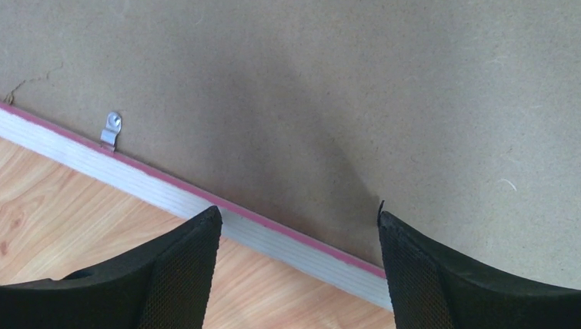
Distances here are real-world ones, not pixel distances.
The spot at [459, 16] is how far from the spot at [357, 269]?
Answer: 11.4 cm
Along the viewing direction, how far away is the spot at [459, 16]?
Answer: 13.2 cm
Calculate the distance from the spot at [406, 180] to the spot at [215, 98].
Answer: 9.3 cm
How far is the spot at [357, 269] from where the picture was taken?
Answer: 14.9 cm
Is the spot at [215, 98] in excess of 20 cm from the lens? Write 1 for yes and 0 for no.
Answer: 0
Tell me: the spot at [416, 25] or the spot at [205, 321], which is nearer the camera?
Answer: the spot at [416, 25]
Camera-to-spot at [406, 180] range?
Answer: 14.6 cm
